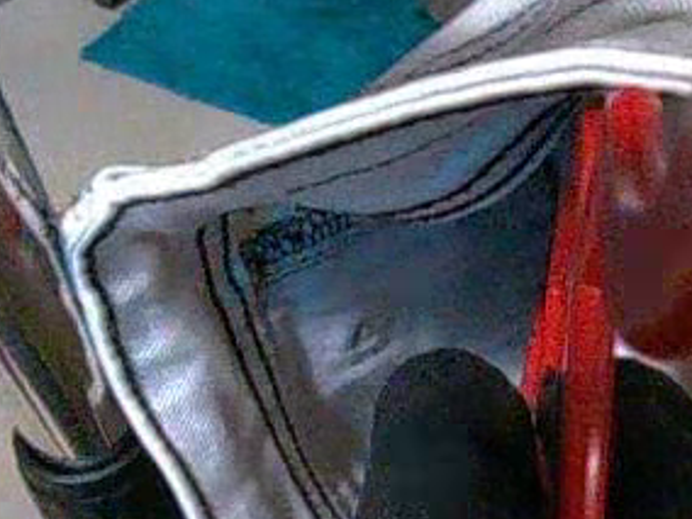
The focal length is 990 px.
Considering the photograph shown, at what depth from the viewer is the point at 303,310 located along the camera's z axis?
15.1 cm

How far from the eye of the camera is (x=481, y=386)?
8.2 cm

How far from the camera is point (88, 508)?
0.172m

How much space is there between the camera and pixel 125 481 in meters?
0.164

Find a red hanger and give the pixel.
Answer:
[581,310]

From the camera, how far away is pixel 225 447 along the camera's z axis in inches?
5.76

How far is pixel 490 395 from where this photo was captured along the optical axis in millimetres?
80

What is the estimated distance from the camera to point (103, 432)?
0.155 m
